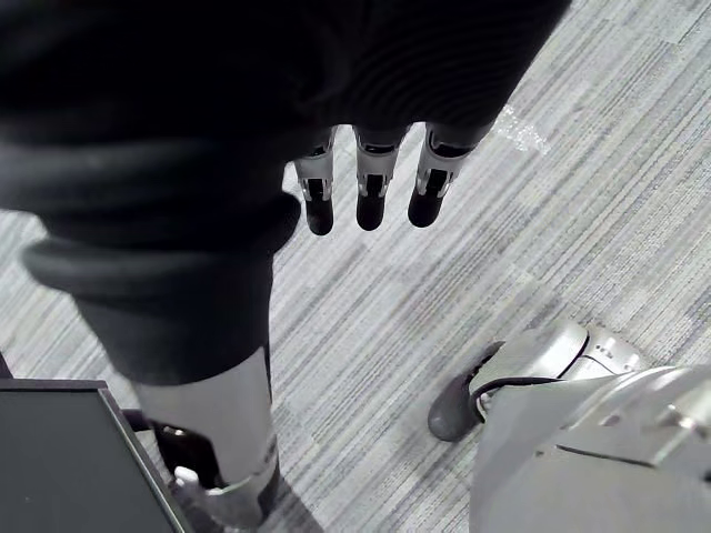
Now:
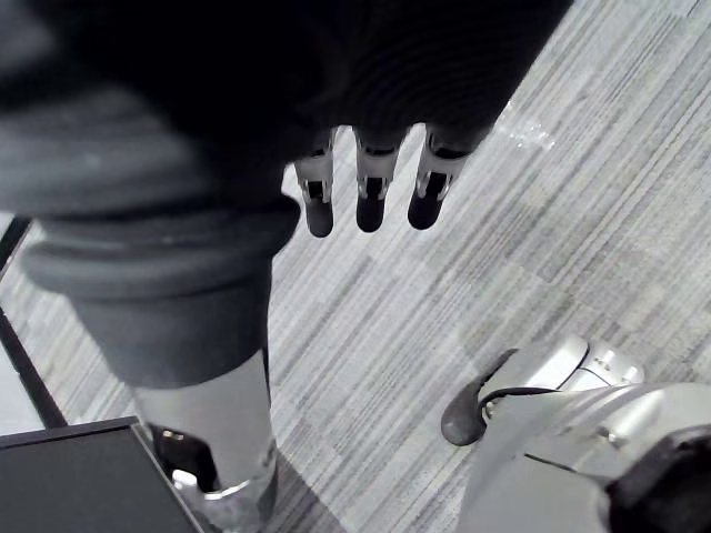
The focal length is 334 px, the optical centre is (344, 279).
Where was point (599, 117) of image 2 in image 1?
[593, 128]
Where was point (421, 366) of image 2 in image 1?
[408, 356]
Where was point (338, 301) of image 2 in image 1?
[328, 287]
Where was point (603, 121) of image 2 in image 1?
[597, 132]
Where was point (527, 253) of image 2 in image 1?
[519, 251]
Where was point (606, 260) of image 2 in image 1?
[594, 262]
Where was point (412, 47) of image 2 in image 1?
on the gripper
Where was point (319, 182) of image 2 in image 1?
on the gripper
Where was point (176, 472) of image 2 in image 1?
on the gripper
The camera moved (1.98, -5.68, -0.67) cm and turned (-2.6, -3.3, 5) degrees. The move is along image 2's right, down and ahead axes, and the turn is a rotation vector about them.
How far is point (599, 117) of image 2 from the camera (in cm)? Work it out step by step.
Same point in image 1: (593, 128)
Lens distortion: small
Without the rotation = (593, 128) rotated by (2.6, 3.3, -5) degrees = (615, 78)
Disparity in y = 78 - 117 = -39 px
Pixels from centre = 78 - 279 = -201 px
Depth = (focal length × move down - pixels from centre × move ahead) / disparity = (334 × (-5.68) - (-201) × (-0.67)) / (-39) = (-1897.12 - 134.67) / (-39) = -2031.79 / (-39) = 52.1 cm
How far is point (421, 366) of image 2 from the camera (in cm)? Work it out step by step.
Same point in image 1: (408, 356)
Lens distortion: small
Without the rotation = (408, 356) rotated by (2.6, 3.3, -5) degrees = (433, 334)
Disparity in y = 334 - 366 = -32 px
Pixels from centre = 334 - 279 = 55 px
Depth = (focal length × move down - pixels from centre × move ahead) / disparity = (334 × (-5.68) - 55 × (-0.67)) / (-32) = (-1897.12 - (-36.85)) / (-32) = -1860.27 / (-32) = 58.1 cm
